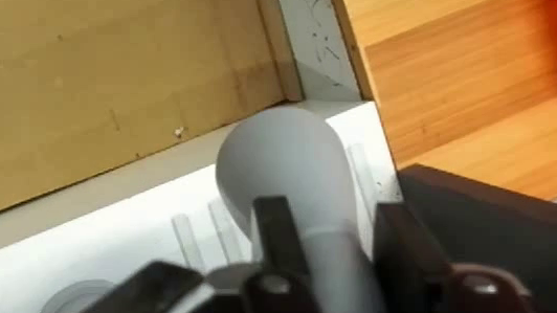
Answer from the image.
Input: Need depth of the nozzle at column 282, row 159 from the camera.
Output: 18.2 centimetres
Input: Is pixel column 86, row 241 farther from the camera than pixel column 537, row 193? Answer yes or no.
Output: No
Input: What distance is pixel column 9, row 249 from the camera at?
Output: 33.5 centimetres
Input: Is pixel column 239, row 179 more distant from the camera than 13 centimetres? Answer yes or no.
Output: Yes
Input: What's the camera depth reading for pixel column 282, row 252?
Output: 14.0 centimetres
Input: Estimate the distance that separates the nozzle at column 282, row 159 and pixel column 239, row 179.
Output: 1.2 centimetres
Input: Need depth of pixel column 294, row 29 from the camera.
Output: 43.7 centimetres
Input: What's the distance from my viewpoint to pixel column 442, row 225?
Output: 34.9 centimetres
